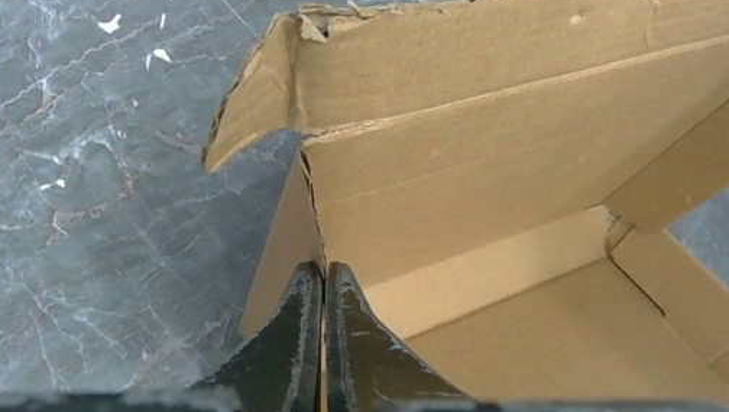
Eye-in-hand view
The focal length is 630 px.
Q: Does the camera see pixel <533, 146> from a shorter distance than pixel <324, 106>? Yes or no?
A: no
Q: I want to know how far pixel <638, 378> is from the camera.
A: The depth is 28.5 centimetres.
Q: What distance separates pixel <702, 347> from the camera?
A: Roughly 29.5 centimetres.
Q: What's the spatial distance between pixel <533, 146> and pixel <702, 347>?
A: Straight line: 16.7 centimetres.
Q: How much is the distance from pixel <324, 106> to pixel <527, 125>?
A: Just about 7.2 centimetres.
